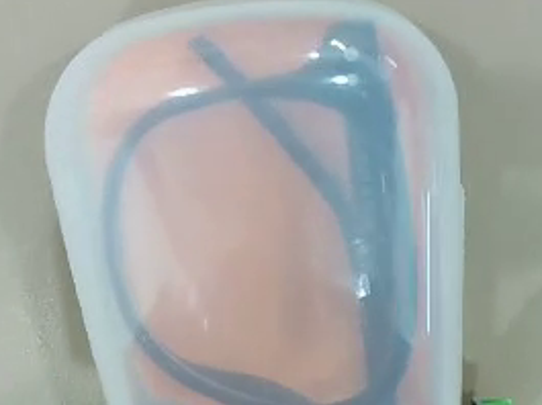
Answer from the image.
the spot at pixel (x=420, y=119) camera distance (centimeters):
11.0
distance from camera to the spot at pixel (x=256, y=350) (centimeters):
11.9
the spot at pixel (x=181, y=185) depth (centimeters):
11.4
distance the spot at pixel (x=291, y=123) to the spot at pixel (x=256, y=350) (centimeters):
3.7
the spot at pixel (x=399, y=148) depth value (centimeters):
11.1
